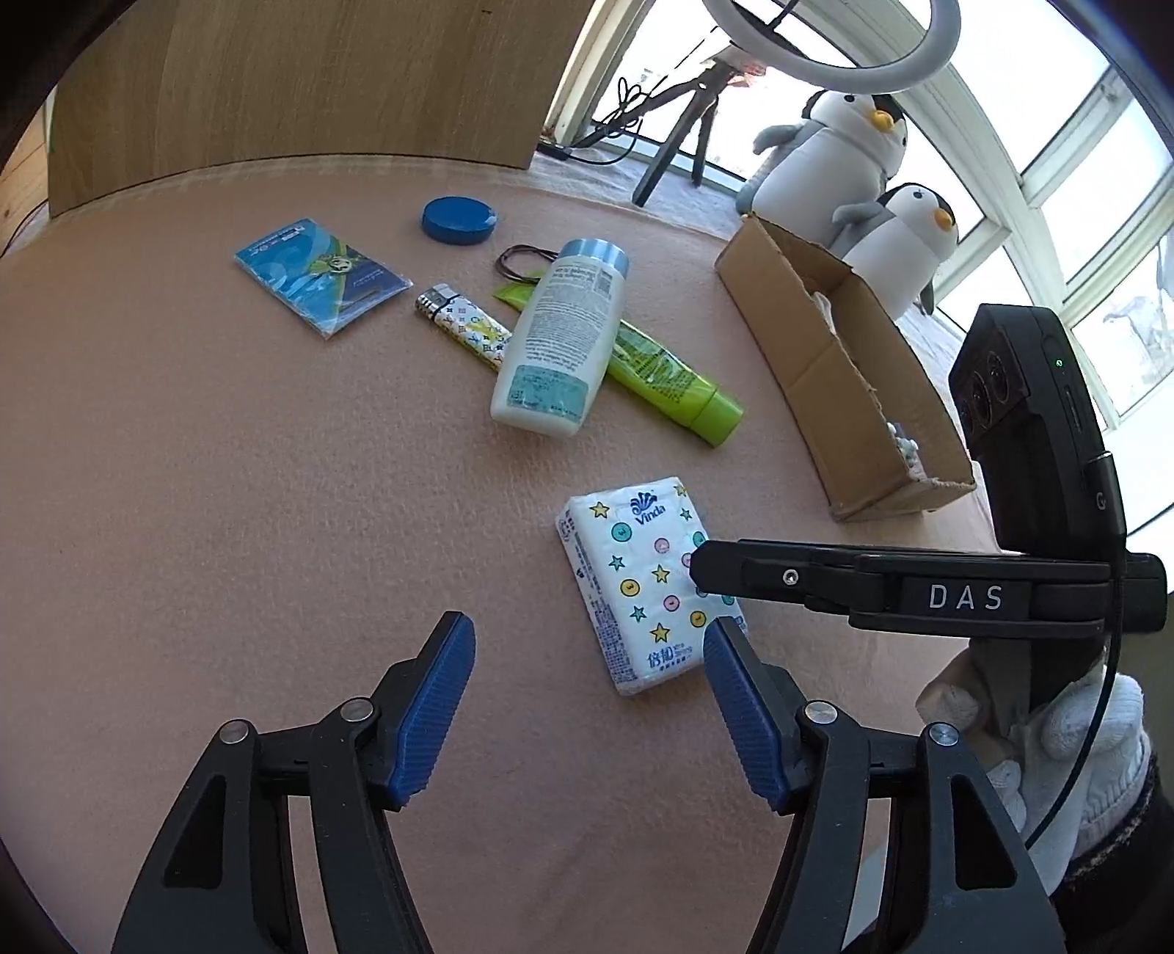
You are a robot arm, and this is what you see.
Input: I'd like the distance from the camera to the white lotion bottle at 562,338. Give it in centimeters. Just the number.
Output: 18.6
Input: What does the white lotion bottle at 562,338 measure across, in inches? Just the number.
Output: 1.8
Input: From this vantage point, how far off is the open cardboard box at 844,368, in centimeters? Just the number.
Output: 24.1
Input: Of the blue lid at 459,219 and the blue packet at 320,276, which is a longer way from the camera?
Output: blue lid
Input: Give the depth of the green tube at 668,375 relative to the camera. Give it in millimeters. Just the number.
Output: 231
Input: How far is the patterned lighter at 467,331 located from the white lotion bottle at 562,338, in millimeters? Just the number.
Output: 52
